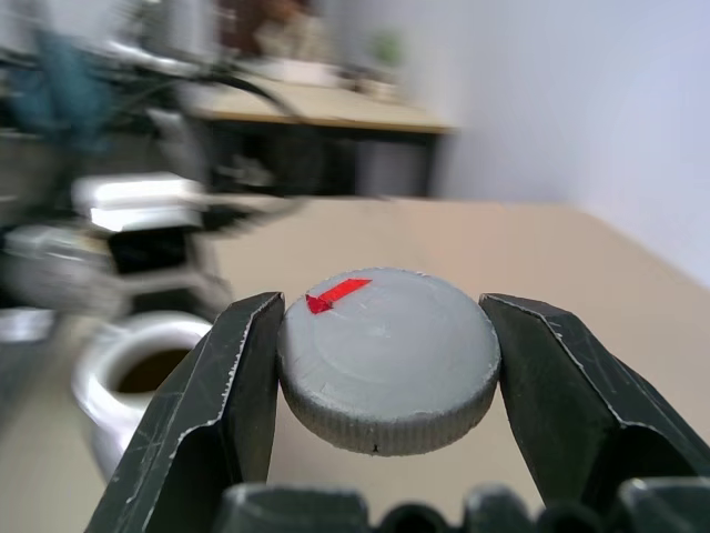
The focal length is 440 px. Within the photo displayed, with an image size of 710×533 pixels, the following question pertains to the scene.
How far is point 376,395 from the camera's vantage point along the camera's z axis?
0.255 ft

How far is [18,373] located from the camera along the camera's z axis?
0.33 metres

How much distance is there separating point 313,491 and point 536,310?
0.05 metres

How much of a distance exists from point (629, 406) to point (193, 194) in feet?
0.61

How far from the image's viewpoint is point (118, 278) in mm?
205

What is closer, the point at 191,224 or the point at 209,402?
the point at 209,402

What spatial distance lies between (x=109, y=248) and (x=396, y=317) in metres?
0.15

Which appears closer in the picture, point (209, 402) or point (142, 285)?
point (209, 402)

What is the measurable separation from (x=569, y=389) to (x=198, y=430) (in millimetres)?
55

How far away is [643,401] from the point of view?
0.06 m

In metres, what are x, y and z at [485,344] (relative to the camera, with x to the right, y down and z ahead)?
(0.027, 0.016, 0.089)

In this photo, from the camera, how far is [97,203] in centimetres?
19.0

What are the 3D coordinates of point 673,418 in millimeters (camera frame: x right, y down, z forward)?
(45, 21, 60)

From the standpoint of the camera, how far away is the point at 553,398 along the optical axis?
0.07 metres

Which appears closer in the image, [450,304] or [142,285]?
[450,304]

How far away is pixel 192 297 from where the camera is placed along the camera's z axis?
0.724 ft

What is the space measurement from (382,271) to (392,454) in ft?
0.15

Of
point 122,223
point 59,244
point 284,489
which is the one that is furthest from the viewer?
point 59,244

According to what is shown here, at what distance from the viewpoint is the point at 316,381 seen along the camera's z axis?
81 millimetres

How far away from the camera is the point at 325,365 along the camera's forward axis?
8.3 centimetres

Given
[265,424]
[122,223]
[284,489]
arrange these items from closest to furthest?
[284,489] → [265,424] → [122,223]

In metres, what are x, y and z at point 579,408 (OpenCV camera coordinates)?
(0.034, 0.021, 0.065)
